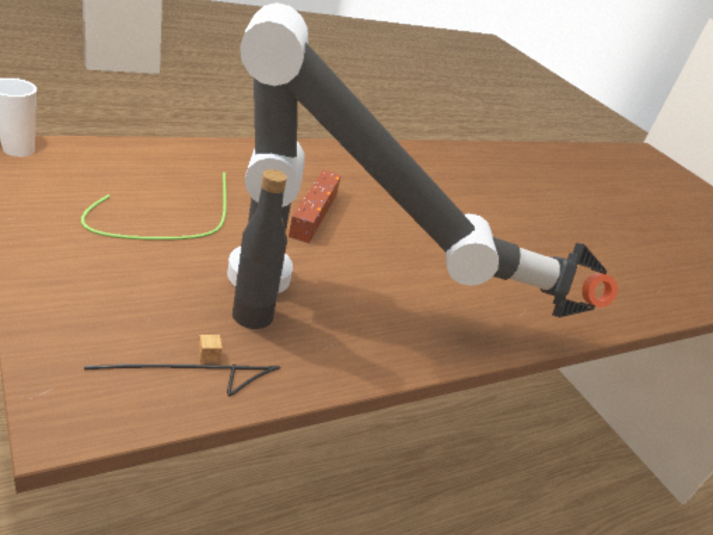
What's the camera depth reading for the bottle near [262, 256] in mm? Answer: The bottle near [262, 256] sits 852 mm from the camera.
What is the depth value of the cup near [14, 114] in mm? Answer: The camera depth at the cup near [14, 114] is 1106 mm.
Kindly provide the distance between the bottle near [262, 256] and the cup near [14, 114]. Use mm. Answer: The distance of the bottle near [262, 256] from the cup near [14, 114] is about 563 mm.
